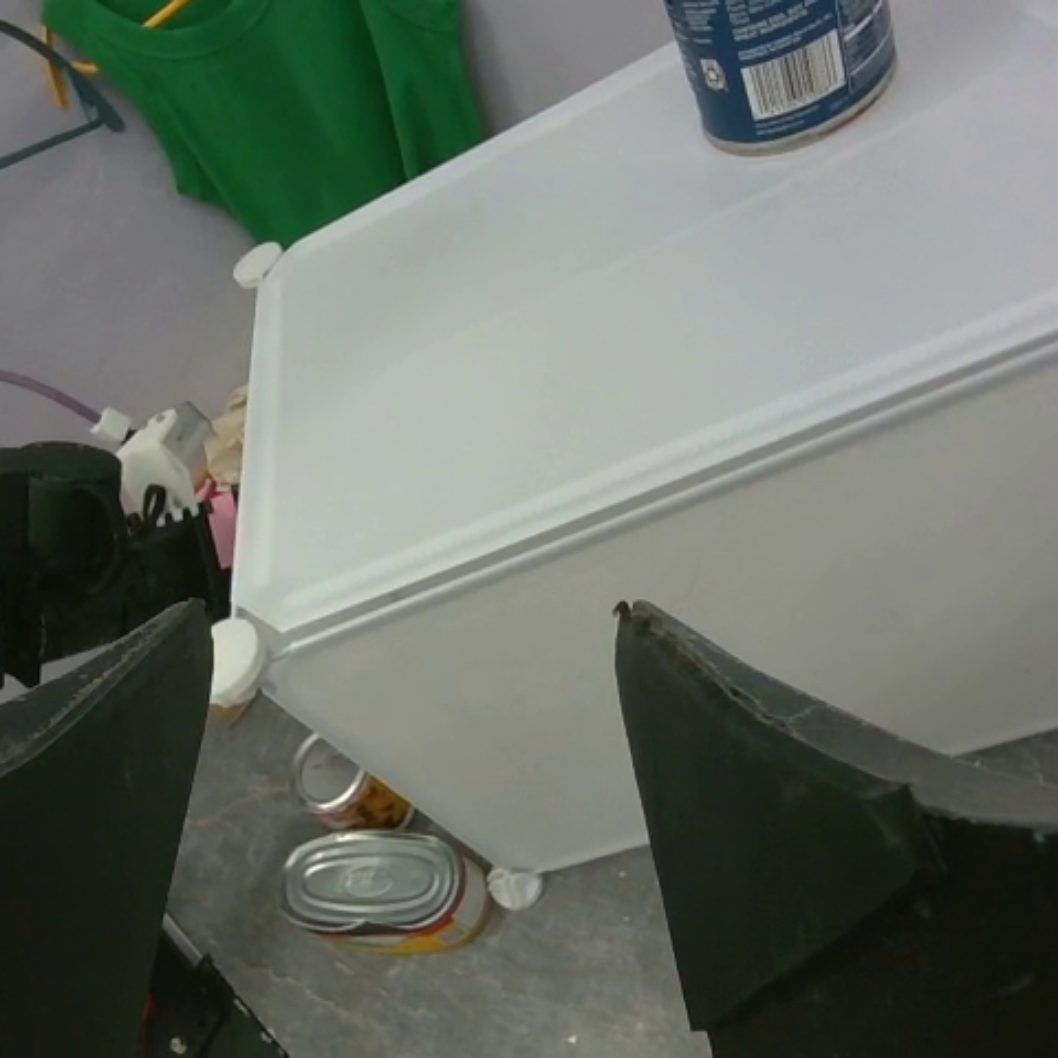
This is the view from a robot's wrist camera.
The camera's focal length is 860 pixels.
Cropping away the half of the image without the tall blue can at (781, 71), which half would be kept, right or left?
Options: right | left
right
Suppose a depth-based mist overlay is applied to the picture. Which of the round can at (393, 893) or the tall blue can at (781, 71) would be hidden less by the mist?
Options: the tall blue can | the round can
the tall blue can
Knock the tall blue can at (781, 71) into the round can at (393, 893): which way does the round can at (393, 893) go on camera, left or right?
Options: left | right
left
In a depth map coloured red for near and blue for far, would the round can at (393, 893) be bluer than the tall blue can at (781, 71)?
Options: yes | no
yes
